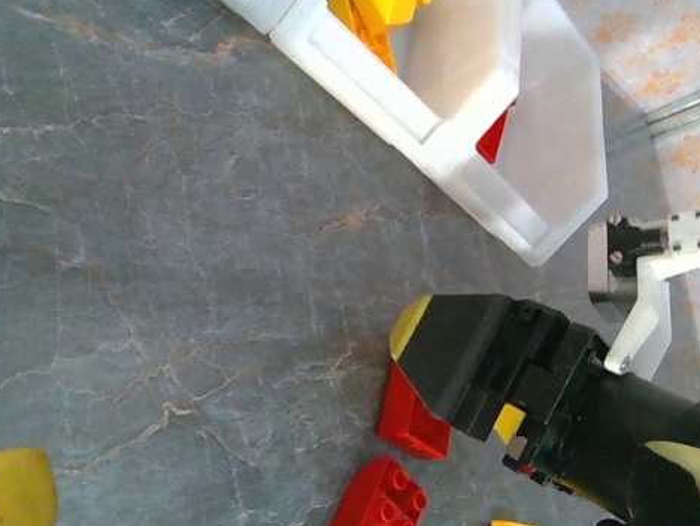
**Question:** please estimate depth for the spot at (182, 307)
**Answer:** 241 millimeters.

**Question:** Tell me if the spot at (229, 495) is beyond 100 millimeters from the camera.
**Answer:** Yes.

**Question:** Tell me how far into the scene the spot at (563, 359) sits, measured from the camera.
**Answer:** 234 millimeters.

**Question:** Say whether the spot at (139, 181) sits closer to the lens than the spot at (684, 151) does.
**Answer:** Yes.

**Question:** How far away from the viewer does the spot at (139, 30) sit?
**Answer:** 262 millimeters.

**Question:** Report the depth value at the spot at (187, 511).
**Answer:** 219 millimeters.

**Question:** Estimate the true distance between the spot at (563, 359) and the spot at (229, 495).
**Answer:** 143 millimeters.

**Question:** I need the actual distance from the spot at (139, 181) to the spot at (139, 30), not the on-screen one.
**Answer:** 75 millimeters.

